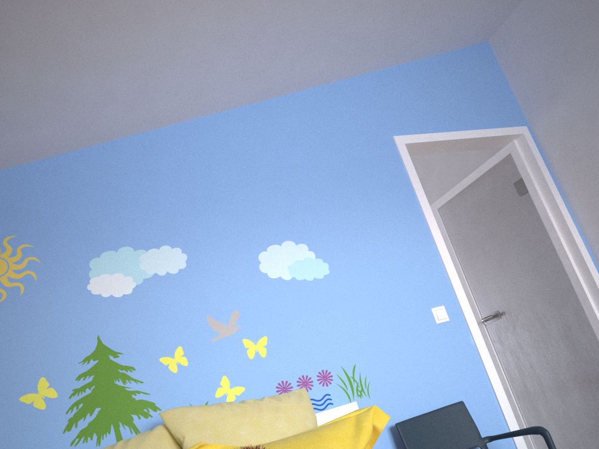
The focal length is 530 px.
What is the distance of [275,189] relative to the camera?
2.62 m

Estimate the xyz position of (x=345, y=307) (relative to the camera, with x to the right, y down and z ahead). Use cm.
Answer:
(22, 39, 246)

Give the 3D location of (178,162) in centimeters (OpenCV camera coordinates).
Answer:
(-57, -29, 251)

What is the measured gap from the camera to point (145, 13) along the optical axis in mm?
1884

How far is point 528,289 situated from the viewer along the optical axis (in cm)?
345

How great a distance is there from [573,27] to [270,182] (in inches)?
79.4

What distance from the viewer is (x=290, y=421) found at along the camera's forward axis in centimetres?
183

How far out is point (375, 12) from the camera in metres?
2.64

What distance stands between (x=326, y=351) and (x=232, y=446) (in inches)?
33.1

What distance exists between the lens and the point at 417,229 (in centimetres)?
280

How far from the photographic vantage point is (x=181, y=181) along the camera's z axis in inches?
97.4

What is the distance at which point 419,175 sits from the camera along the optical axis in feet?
15.0

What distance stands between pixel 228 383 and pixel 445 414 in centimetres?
99

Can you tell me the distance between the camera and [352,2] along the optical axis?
2.47m

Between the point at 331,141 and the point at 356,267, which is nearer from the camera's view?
the point at 356,267

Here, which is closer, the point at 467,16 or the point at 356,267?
the point at 356,267

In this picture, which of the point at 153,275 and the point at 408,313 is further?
the point at 408,313

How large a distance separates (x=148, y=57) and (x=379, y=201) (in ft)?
4.42

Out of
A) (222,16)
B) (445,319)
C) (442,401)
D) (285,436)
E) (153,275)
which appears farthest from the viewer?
(445,319)

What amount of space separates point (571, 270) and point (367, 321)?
58.7 inches

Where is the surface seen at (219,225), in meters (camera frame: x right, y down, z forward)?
(-0.37, 0.00, 2.44)

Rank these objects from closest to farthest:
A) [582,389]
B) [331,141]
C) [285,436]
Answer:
[285,436] → [331,141] → [582,389]

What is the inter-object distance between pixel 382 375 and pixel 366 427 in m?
0.80
